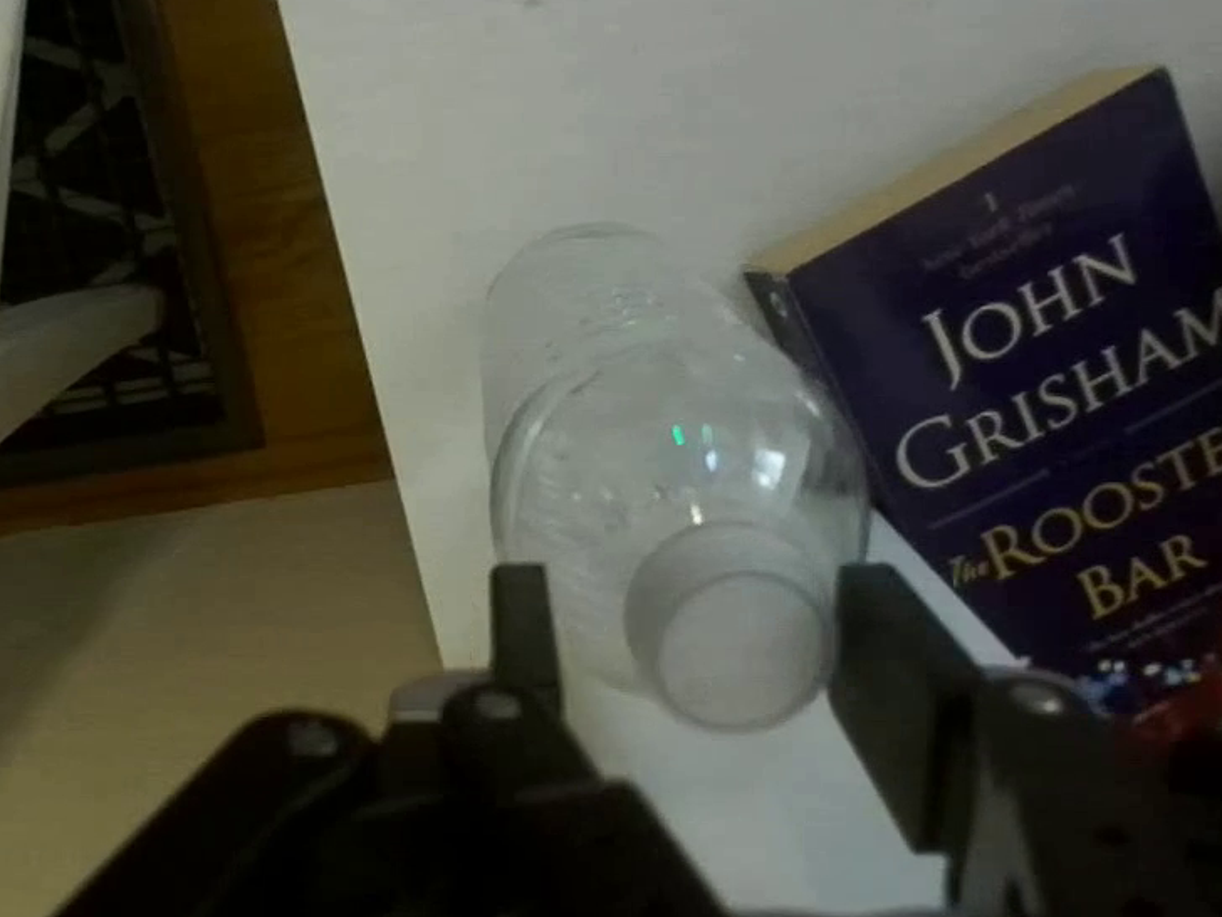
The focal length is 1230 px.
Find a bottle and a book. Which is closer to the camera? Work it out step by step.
Bottle: at (667, 440), depth ≈ 19.1 cm
Book: at (1002, 306), depth ≈ 32.0 cm
Compare the depths: 19.1 < 32.0
Closer: bottle
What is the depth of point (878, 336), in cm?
32.4
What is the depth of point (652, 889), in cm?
9.1
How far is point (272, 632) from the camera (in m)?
0.815
